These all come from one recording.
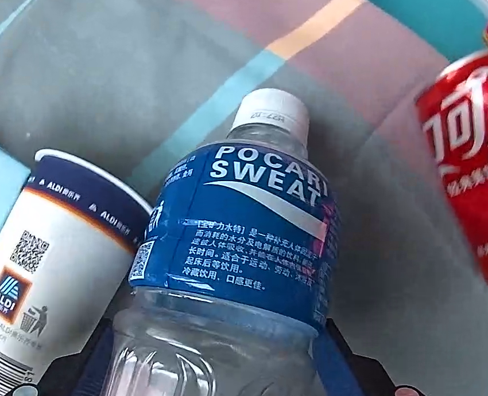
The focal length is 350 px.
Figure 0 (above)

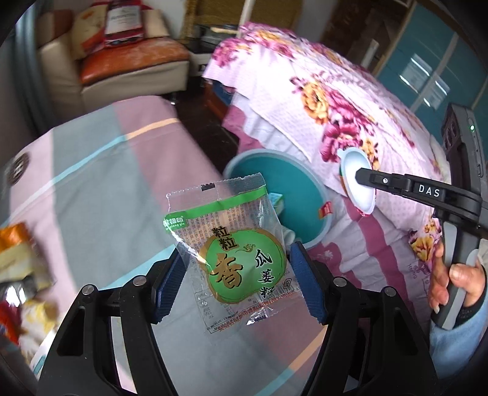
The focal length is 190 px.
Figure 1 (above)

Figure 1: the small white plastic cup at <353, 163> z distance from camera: 173 mm.
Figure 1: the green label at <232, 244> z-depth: 107 mm.
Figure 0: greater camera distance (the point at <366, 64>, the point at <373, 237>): The point at <366, 64>.
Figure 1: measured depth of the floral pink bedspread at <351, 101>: 403 mm.
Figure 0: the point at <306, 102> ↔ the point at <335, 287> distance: 91 mm.
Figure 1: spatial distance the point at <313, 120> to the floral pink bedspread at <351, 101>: 145 mm.
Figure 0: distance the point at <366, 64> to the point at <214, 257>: 150 mm.
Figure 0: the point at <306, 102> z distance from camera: 173 mm.
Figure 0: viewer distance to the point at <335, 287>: 145 mm.
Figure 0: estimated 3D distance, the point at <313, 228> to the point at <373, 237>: 64 mm.
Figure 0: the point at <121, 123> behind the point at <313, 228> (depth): 74 mm.
